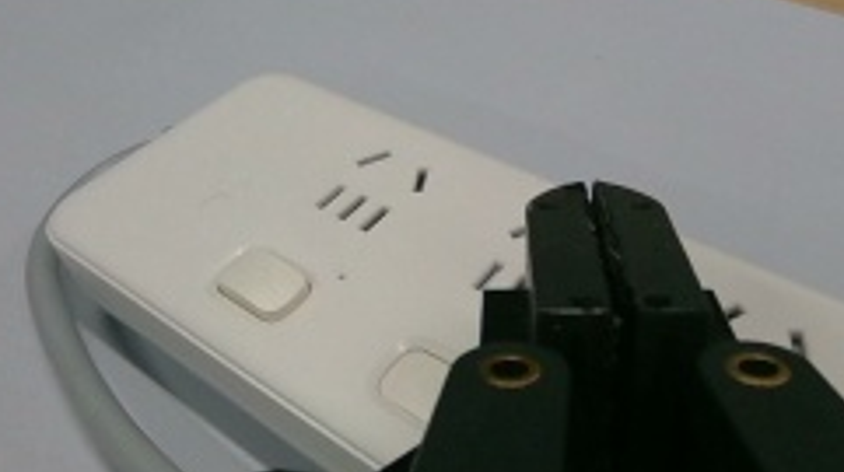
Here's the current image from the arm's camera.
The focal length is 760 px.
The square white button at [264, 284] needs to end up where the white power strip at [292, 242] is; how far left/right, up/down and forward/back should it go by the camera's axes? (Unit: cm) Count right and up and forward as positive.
[0.2, 0.7, 1.0]
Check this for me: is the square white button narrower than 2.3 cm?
Yep.
